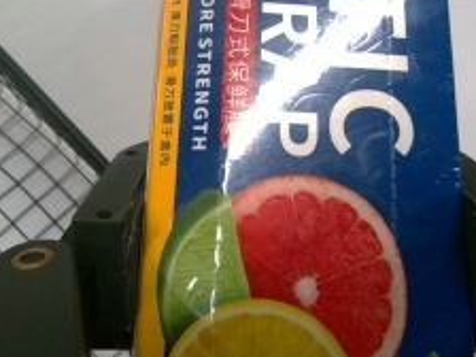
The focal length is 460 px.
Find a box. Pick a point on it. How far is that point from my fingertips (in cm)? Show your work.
Where the fingertips would meet: at (281, 176), depth ≈ 11.2 cm
Box: at (304, 319), depth ≈ 7.3 cm
Ahead = object depth - fingertip depth = 7.3 - 11.2 = -3.9 cm
Right of the fingertips ≈ 0.0 cm
Down from the fingertips ≈ 2.2 cm
Total distance = √(ahead² + right² + down²) = √((-3.9)² + 0.0² + 2.2²) = 4.5 cm
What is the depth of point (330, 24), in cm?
8.6
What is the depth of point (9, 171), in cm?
22.5
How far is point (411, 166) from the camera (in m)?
0.080
